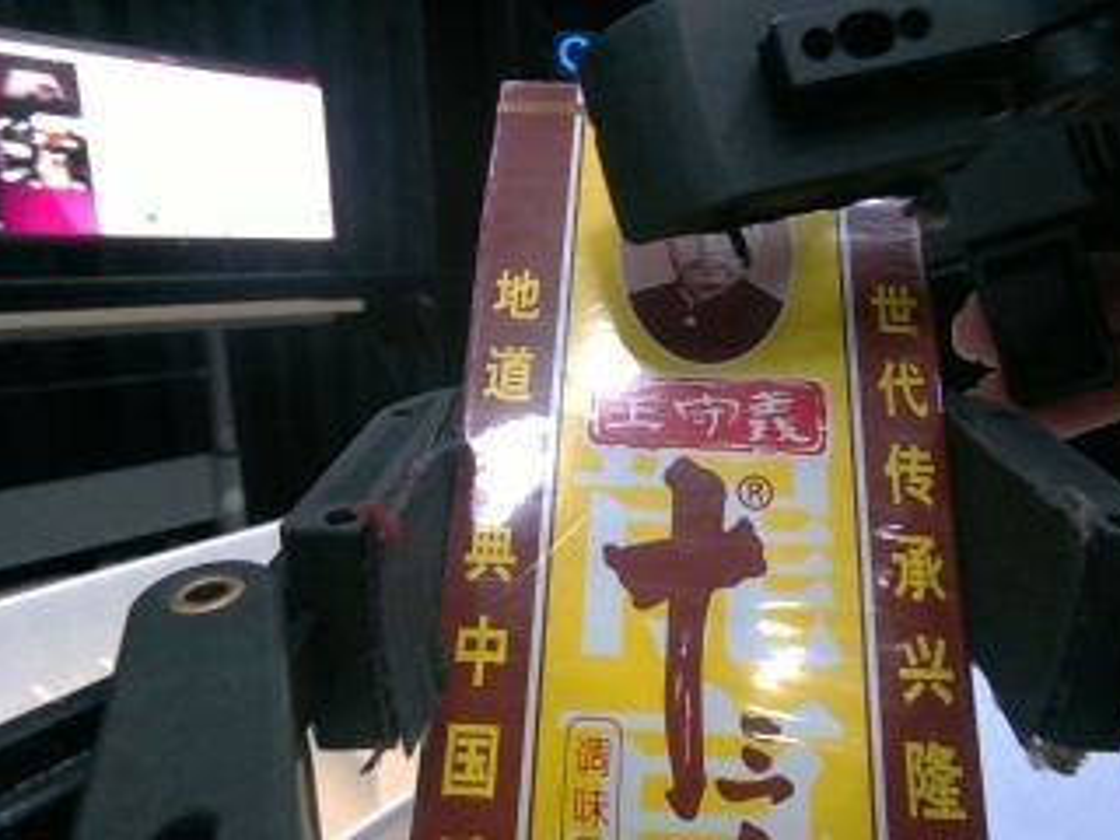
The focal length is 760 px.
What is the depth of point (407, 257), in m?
1.926
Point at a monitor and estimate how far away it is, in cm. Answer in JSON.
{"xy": [134, 145], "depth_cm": 145.8}
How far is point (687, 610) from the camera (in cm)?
7.8
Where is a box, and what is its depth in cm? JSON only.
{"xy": [701, 610], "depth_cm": 7.8}
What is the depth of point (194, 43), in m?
1.537
